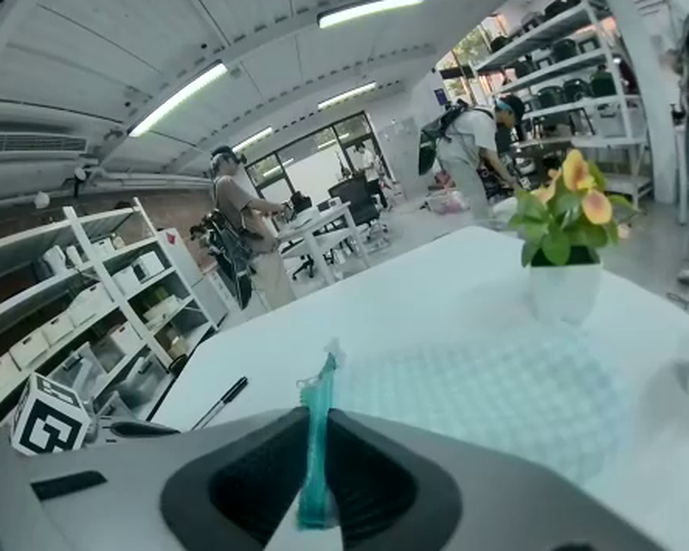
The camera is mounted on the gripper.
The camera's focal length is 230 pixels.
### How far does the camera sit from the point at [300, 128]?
481.2 centimeters

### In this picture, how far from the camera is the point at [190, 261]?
286.0 centimeters

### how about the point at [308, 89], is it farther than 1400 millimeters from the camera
Yep

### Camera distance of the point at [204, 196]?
522.5 centimeters

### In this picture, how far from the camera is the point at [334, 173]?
513.0 centimeters

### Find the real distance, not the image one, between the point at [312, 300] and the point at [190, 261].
316.2 centimeters

